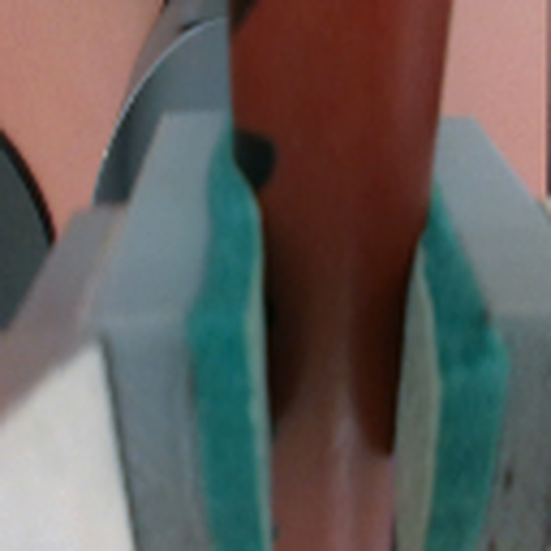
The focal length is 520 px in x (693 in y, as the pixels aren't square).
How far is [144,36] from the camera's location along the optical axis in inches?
8.91

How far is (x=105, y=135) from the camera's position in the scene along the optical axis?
0.798 ft

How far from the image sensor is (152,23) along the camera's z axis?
227mm
